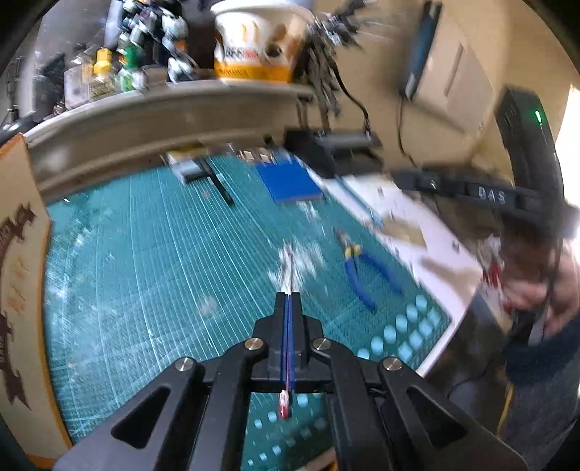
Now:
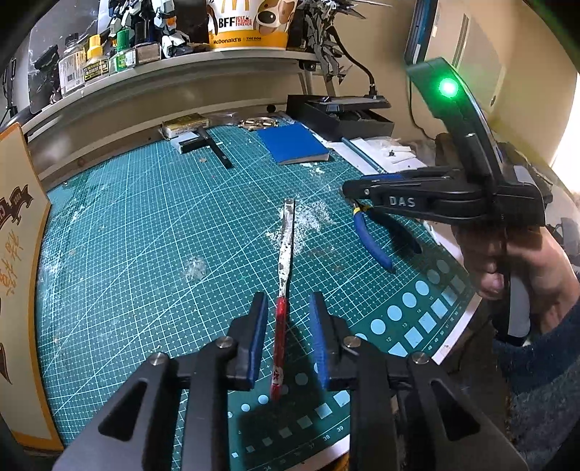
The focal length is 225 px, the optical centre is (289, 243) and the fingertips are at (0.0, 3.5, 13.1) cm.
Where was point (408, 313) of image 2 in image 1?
[389, 343]
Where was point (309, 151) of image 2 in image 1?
[304, 190]
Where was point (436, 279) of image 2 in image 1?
[414, 315]
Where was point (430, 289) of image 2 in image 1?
[408, 322]
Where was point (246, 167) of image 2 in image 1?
[246, 204]
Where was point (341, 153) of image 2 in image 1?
[334, 192]
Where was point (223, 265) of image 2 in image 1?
[231, 302]
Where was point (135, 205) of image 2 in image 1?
[141, 235]
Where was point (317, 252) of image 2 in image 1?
[312, 291]
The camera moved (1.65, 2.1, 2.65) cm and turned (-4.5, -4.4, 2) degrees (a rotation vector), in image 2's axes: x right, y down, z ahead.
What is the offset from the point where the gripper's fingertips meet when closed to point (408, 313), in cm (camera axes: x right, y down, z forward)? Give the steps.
Same point in image 1: (389, 343)
Lens distortion: too large to triangulate
Estimated depth ≈ 15.1 cm
Right of the camera ≈ 9.3 cm
Down from the camera ≈ 5.4 cm
Offset = (right, down, depth) - fingertips = (9.3, 5.4, 15.1) - (0.0, 3.5, 13.1) = (9.3, 1.9, 2.0) cm
Would the fingertips close on that exact spot? no
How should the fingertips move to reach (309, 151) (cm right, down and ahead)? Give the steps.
Same point in image 1: (304, 190)
Lens distortion: too large to triangulate
Estimated depth ≈ 27.9 cm
Right of the camera ≈ 2.6 cm
Down from the camera ≈ -12.2 cm
Offset = (right, down, depth) - fingertips = (2.6, -12.2, 27.9) - (0.0, 3.5, 13.1) = (2.6, -15.7, 14.8) cm
Would the fingertips close on that exact spot? no
